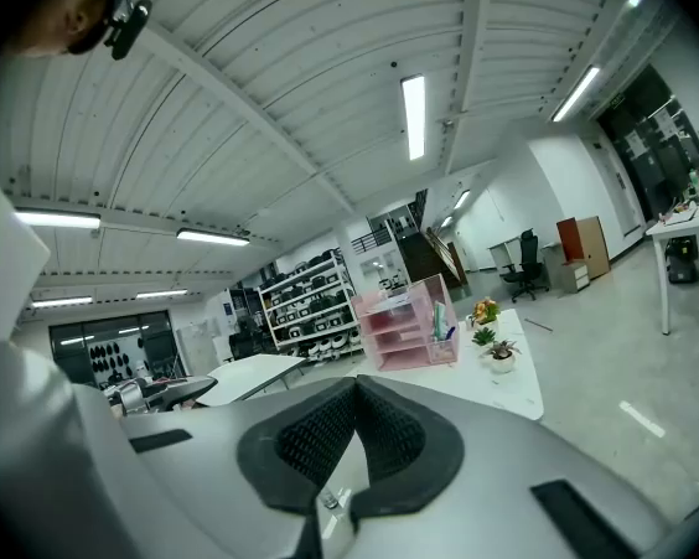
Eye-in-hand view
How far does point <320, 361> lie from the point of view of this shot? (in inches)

136.9 inches

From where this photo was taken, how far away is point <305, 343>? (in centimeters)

379.7 centimeters

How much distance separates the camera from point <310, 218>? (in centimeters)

363.1 centimeters

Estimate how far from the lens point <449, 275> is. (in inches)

184.3 inches

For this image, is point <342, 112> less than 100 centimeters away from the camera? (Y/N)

N

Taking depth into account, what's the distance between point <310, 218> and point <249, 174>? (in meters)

1.717 meters

